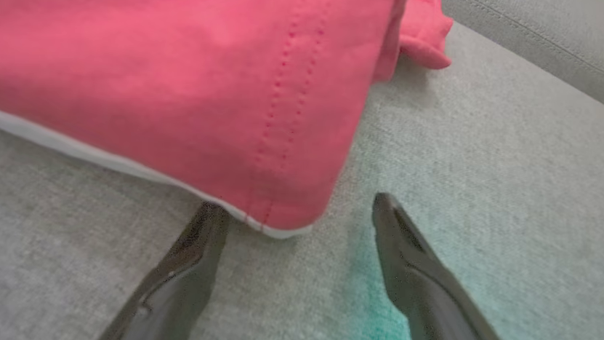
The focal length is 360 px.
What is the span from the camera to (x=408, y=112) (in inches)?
6.34

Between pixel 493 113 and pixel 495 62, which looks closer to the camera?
pixel 493 113

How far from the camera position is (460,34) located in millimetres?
223

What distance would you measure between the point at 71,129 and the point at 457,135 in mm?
150

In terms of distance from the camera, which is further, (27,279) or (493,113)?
(493,113)

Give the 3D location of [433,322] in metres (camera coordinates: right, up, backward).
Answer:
(0.026, -0.030, -0.070)

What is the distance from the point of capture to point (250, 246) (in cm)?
10.1

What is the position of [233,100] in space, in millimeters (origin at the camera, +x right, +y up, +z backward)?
(-16, 17, -85)

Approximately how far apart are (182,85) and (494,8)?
39.3 centimetres

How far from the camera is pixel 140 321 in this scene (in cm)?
6.7

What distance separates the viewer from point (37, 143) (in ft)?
0.304

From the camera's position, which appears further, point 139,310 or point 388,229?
point 388,229

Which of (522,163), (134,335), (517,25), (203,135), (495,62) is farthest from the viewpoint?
(517,25)

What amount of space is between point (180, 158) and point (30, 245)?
0.137 feet

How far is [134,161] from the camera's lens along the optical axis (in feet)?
0.306

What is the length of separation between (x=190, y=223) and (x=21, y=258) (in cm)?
4.0

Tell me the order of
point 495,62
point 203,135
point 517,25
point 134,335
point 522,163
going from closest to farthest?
point 134,335 → point 203,135 → point 522,163 → point 495,62 → point 517,25

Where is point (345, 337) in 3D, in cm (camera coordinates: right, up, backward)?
(1.2, -4.4, -9.5)

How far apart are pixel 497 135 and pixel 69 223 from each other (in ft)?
0.587

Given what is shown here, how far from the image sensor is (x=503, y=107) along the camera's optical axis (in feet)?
0.627

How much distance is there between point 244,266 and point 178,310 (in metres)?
0.026

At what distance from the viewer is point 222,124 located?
8.6 centimetres

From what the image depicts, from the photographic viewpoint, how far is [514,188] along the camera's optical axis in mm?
157
